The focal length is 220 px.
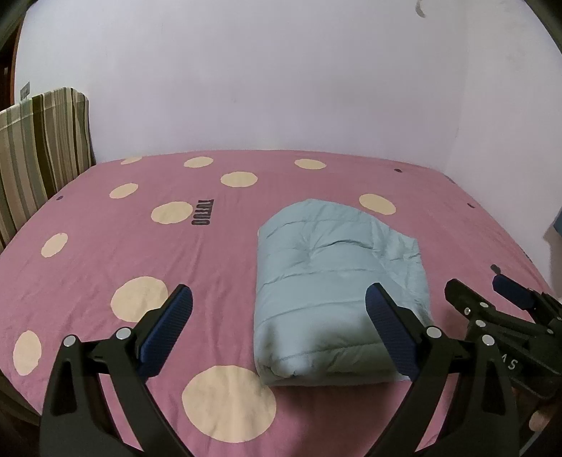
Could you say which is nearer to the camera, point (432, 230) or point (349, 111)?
point (432, 230)

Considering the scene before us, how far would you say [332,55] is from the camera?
625 mm

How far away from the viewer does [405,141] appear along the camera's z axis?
83.3 centimetres

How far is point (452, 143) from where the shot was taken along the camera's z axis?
0.817 meters

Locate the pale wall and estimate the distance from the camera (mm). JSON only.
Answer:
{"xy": [280, 84], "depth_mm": 700}

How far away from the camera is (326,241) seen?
0.294 metres

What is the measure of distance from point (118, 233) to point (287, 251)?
1.253 ft

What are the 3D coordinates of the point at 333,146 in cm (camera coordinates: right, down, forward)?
(21.7, -33.9, 85.6)

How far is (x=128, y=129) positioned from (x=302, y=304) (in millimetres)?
1021

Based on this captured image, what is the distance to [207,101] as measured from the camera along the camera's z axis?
719 mm

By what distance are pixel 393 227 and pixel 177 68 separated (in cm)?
91.9

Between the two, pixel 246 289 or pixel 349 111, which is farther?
pixel 349 111

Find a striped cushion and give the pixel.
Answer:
(39, 145)

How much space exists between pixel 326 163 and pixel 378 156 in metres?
0.308

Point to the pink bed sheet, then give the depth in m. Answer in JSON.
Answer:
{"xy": [100, 253], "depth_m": 0.335}

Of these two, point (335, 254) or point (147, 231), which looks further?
point (147, 231)

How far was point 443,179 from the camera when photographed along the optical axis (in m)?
0.805

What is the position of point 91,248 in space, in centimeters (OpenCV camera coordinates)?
(-40.8, 4.5, 34.1)

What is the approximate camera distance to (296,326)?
0.196m

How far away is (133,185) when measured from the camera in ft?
1.915
